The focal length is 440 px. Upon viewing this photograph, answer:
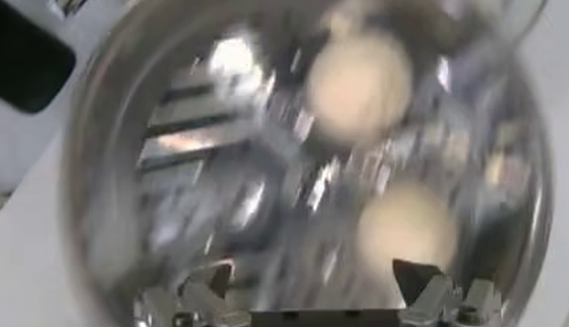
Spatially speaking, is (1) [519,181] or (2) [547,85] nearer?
(1) [519,181]

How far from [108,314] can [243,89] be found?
176 millimetres

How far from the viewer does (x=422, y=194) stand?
0.314m

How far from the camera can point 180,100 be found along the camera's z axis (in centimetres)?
32.1

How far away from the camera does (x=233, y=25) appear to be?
325 mm

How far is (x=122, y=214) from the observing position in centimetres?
30.4

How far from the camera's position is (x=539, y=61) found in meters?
0.525

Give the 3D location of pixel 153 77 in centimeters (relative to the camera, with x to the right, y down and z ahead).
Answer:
(-9.1, -6.0, 31.2)

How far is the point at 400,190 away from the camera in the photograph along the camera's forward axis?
31.7cm

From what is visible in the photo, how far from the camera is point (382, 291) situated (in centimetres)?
32.0

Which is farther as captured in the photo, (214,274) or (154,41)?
(154,41)

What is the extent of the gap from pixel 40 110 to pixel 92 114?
790 mm

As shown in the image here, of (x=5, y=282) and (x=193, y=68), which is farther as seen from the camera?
(x=5, y=282)

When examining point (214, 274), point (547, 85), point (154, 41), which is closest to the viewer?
point (214, 274)

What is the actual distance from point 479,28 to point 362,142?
110 millimetres

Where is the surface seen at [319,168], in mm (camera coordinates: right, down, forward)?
(26, 4, 326)

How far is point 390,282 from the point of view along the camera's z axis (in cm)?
31.9

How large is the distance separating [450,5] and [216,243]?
0.738ft

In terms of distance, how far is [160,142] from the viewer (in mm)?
317

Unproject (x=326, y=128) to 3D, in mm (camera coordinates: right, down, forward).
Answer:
(32, -26, 329)

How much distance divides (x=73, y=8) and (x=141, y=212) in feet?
2.764

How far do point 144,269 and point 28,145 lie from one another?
0.769 metres

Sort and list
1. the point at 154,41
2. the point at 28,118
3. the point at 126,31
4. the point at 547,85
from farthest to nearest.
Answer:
the point at 28,118 → the point at 547,85 → the point at 154,41 → the point at 126,31
